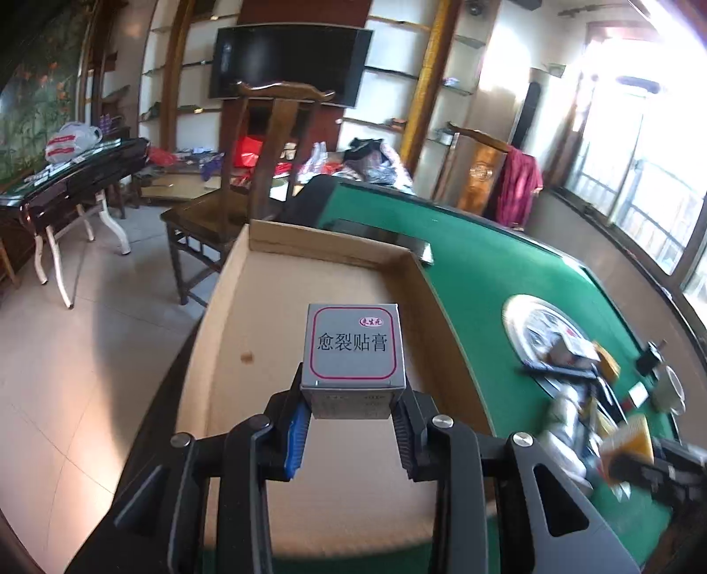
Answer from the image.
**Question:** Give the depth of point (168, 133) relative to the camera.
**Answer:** about 1.74 m

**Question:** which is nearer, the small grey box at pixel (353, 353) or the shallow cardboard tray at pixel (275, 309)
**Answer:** the small grey box

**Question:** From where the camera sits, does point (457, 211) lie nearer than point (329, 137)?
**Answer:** yes

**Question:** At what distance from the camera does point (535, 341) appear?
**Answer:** about 0.31 m

